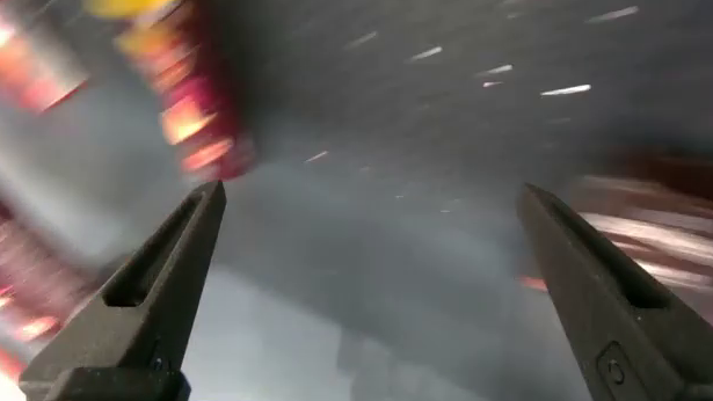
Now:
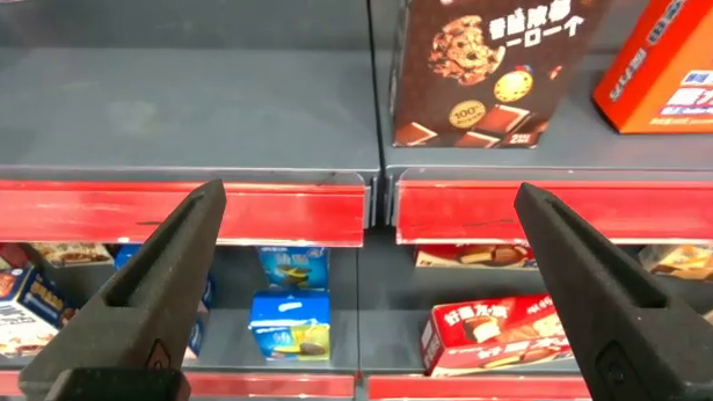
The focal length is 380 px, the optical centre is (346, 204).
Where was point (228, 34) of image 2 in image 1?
[375, 315]
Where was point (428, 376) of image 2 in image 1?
out of view
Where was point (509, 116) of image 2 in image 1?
out of view
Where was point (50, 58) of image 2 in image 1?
[225, 292]
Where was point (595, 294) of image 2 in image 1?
on the gripper
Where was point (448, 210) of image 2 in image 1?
out of view
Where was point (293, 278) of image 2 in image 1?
out of view
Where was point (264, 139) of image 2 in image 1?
out of view
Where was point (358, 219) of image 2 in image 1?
out of view
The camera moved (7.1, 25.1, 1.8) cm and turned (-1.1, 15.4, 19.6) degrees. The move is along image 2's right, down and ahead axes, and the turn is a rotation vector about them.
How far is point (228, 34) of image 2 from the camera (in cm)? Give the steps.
Match in image 1: (375, 315)
Lens distortion: small
Without the rotation = (375, 315) rotated by (1.1, -15.4, -19.6) degrees = (309, 309)
Disparity in y = 309 - 34 = 275 px
Pixels from centre = 309 - 204 = 105 px
Depth = (focal length * move down - pixels from centre * move ahead) / disparity = (380 * 25.1 - 105 * 1.8) / 275 = (9538 - 189) / 275 = 9349 / 275 = 34.0 cm
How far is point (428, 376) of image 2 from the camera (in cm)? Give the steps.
Match in image 1: out of view, so can't triangulate
Depth ~ 53.9 cm
